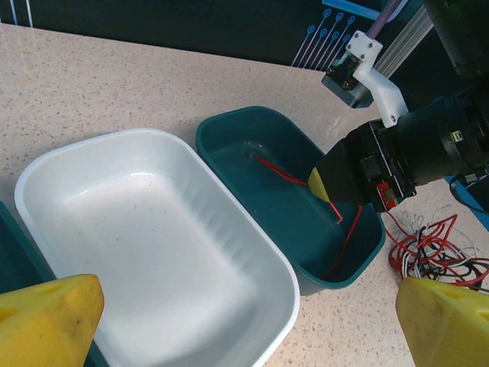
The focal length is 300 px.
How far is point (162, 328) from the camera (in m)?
0.26
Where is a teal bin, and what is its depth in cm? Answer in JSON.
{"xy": [299, 222], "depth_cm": 40.0}
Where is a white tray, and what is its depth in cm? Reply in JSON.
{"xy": [124, 206], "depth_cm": 32.0}
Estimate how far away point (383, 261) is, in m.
0.42
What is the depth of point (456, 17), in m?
0.17
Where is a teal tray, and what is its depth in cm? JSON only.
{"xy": [24, 267], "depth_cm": 22.2}
